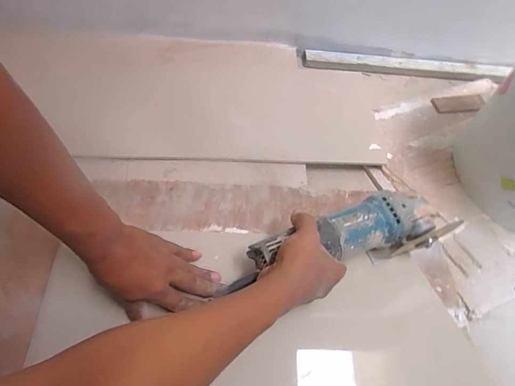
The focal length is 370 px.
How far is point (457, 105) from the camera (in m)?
0.75
